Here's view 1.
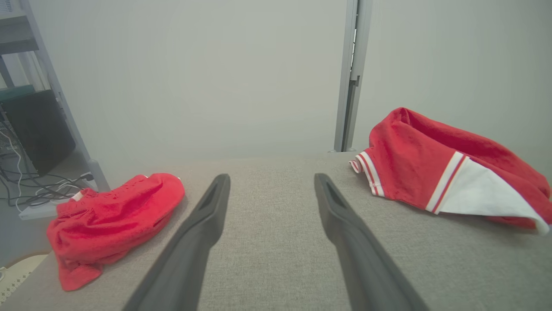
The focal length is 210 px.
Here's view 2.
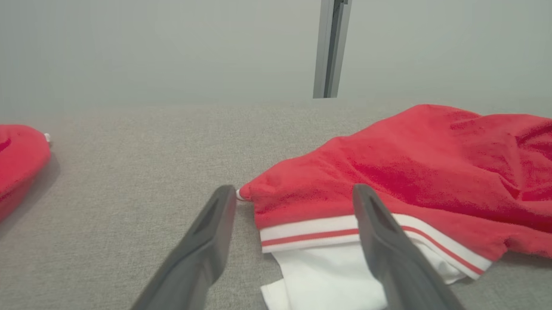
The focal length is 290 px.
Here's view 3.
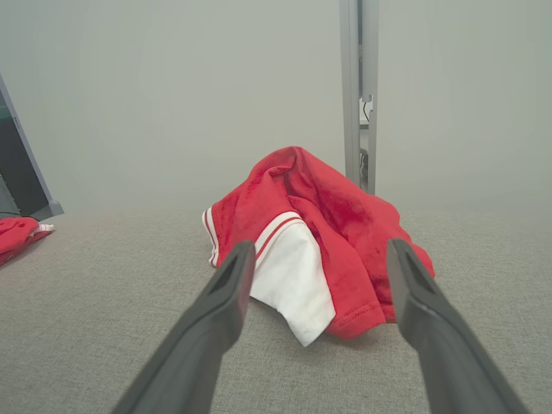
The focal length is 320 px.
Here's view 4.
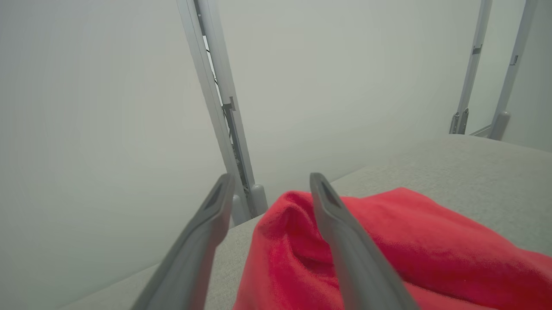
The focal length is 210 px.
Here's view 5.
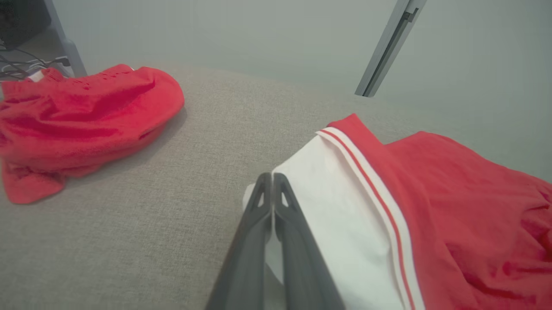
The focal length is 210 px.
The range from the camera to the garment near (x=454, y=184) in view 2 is 210 millimeters.
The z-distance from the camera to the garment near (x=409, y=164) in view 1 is 290 millimeters.
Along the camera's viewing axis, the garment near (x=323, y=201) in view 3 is 345 millimeters out.
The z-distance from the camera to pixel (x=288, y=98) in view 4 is 575 millimeters.
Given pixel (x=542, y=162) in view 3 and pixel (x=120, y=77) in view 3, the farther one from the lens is pixel (x=120, y=77) in view 3.
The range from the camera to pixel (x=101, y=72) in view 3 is 897 millimeters.
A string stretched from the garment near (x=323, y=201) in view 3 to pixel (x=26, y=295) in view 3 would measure 331 millimeters.
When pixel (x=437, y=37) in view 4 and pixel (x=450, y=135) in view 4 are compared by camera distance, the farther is pixel (x=437, y=37) in view 4.
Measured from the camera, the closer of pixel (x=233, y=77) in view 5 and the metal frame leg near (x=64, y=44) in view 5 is pixel (x=233, y=77) in view 5.
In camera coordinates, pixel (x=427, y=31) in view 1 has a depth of 632 millimeters.
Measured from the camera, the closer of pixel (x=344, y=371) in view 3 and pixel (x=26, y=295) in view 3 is pixel (x=344, y=371) in view 3.
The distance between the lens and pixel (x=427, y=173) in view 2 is 219 millimeters.
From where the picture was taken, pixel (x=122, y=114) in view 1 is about 750 millimeters away.
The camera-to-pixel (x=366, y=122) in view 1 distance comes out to 775 millimeters.
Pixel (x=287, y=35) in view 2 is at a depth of 703 millimeters.
